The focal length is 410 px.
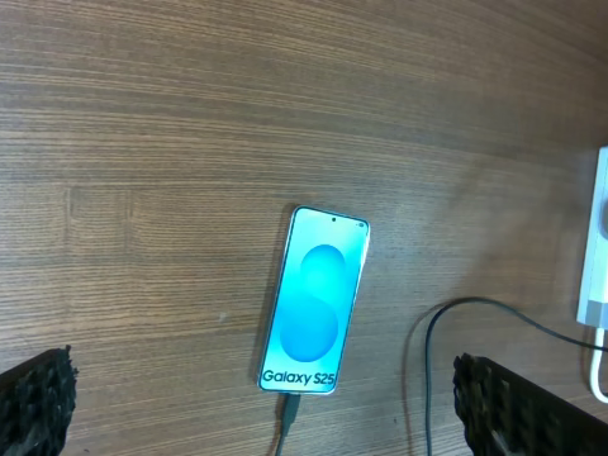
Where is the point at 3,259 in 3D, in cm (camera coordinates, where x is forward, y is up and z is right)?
(23.5, -1.9, -18.3)

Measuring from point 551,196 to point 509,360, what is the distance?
18.0 centimetres

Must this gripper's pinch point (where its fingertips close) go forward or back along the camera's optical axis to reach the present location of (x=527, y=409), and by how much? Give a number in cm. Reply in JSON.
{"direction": "back", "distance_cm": 1.8}

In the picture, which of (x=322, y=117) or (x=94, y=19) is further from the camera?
(x=322, y=117)

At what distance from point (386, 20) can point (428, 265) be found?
0.215 meters

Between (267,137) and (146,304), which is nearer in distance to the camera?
(146,304)

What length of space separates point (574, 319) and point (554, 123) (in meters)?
0.226

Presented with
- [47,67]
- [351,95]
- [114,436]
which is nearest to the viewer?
[47,67]

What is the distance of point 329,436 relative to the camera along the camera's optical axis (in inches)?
13.99

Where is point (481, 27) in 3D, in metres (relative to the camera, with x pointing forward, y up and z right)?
(0.390, 0.185, 0.163)

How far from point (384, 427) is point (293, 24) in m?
0.354

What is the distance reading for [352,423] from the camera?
36.5 cm

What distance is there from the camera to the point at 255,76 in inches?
11.69

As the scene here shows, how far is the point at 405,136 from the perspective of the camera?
0.363 m

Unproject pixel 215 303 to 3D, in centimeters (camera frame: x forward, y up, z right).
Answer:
(29.8, -5.5, -6.5)

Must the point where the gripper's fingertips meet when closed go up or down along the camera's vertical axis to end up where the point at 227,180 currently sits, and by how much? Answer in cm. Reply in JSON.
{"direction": "up", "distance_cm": 6.8}

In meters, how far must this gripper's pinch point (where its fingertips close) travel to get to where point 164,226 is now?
0.206

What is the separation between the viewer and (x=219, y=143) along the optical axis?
29.0 cm

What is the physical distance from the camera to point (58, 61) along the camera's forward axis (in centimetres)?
24.0

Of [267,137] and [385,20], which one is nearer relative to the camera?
[267,137]

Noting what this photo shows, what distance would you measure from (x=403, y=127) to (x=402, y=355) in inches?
8.06

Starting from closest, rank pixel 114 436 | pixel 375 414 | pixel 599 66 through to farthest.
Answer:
pixel 114 436, pixel 375 414, pixel 599 66

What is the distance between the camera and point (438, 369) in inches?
15.96

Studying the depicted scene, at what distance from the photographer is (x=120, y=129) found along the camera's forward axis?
10.20 inches

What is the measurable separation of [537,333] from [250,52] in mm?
420

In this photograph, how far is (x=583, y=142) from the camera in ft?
1.548

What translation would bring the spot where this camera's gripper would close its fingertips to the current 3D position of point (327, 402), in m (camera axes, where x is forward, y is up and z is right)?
(0.257, -0.115, 0.028)
